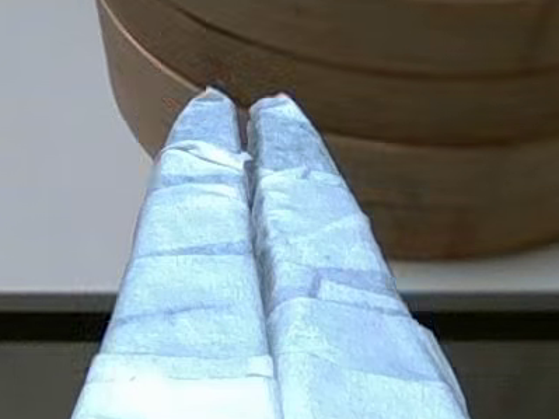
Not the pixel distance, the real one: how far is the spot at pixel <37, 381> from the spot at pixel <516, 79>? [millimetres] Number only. 241
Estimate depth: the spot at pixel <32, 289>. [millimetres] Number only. 343
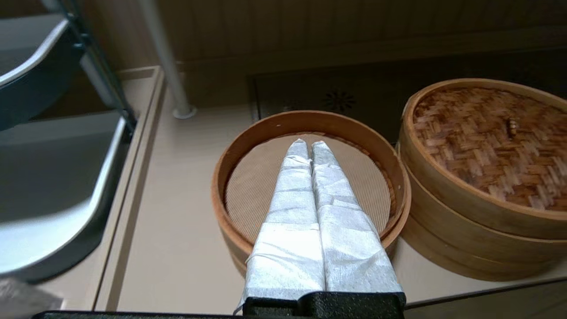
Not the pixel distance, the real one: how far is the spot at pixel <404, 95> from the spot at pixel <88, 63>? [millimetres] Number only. 649
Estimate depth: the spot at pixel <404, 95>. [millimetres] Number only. 675
